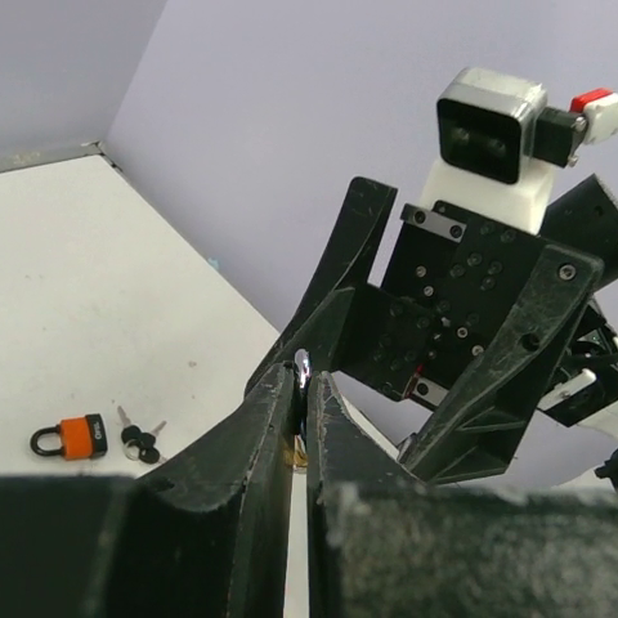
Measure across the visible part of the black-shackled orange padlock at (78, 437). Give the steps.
Actual size: about 7.4 cm
Edges: (31, 441), (105, 435)
Size in the image = sqrt((105 - 31)^2 + (441 - 435)^2) = 74 px
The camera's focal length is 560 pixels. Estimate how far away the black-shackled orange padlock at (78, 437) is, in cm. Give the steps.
Depth = focal length * actual size / size in the image = 560 * 7.4 / 74 = 56.0 cm
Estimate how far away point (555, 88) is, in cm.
68.4
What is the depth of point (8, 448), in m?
0.56
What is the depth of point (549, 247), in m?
0.23
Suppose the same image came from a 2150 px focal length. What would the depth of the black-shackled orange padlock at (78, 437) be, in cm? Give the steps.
Depth = focal length * actual size / size in the image = 2150 * 7.4 / 74 = 215.0 cm
